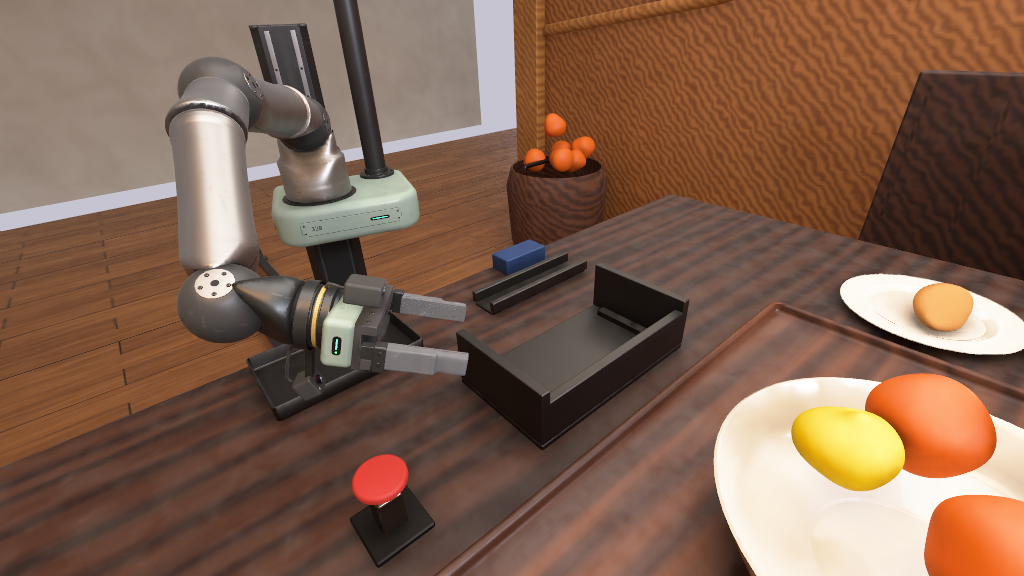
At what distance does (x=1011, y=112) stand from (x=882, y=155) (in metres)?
0.550

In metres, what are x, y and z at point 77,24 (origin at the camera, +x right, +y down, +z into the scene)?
(-3.653, -2.216, 3.823)

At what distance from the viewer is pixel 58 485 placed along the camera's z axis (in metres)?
0.563

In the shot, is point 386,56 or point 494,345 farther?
point 386,56

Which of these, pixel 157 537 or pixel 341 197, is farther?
pixel 341 197

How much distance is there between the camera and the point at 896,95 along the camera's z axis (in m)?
1.684

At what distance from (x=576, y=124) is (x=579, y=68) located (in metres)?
0.321

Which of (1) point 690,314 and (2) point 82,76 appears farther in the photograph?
(2) point 82,76

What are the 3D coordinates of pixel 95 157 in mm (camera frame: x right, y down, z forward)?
(-3835, -1202, 4186)

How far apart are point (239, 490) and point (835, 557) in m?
0.648

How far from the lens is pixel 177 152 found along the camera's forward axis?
49.4 centimetres

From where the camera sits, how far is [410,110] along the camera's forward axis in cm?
599.3

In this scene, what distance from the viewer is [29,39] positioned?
3.683 m

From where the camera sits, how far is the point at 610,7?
2.431 metres

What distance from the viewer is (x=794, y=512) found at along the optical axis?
47.0 centimetres

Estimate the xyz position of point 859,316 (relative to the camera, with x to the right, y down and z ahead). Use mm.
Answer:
(624, 51, 816)

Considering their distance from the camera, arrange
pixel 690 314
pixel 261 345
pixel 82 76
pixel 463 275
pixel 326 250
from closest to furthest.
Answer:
pixel 690 314, pixel 326 250, pixel 261 345, pixel 463 275, pixel 82 76

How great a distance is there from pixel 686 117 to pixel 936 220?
1.194m

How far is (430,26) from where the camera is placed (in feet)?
18.921

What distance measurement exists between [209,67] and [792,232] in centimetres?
123.9

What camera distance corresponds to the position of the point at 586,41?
2616 millimetres

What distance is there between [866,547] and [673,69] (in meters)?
2.334

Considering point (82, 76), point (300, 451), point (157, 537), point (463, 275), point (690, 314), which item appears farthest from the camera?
point (82, 76)
